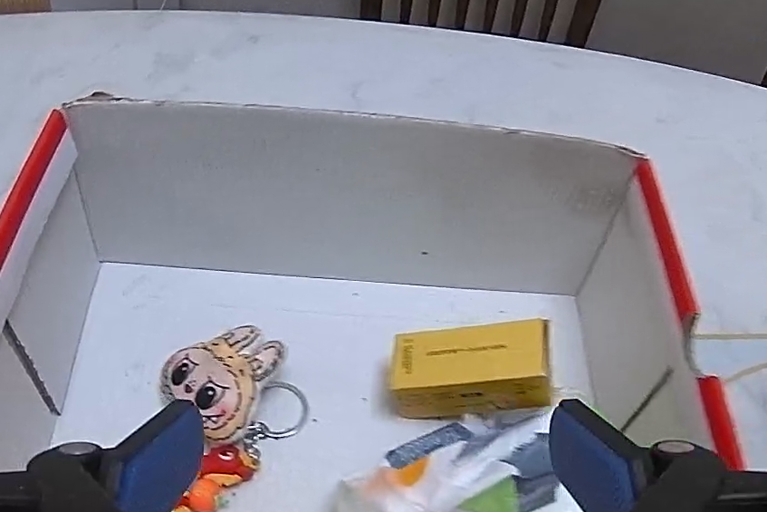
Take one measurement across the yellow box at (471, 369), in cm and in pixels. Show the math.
Actual size ≈ 7.1 cm
Opposite edges: (390, 378), (549, 361)
Size in the image = √((549 - 390)² + (378 - 361)²) = 160 px
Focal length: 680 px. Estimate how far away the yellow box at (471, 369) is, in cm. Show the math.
Distance = focal length · actual size / size in the image = 680 · 7.1 / 160 = 30.2 cm
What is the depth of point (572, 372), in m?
0.346
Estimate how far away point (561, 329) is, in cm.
36.4
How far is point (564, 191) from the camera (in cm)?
32.0
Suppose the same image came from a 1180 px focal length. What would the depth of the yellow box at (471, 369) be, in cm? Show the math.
Distance = focal length · actual size / size in the image = 1180 · 7.1 / 160 = 52.4 cm
